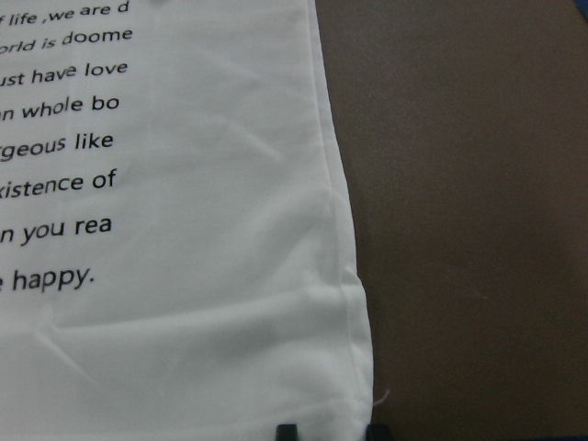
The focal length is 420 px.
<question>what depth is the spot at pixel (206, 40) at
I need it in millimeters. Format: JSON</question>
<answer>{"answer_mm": 227}</answer>
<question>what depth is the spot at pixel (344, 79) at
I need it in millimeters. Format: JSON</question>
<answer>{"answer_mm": 214}</answer>
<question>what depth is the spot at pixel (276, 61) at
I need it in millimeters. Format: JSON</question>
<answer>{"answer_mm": 218}</answer>
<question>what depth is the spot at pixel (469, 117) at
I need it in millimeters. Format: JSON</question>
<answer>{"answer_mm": 200}</answer>
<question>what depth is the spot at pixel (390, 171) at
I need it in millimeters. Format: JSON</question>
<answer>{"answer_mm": 191}</answer>
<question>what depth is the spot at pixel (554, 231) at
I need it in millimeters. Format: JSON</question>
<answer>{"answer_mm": 177}</answer>
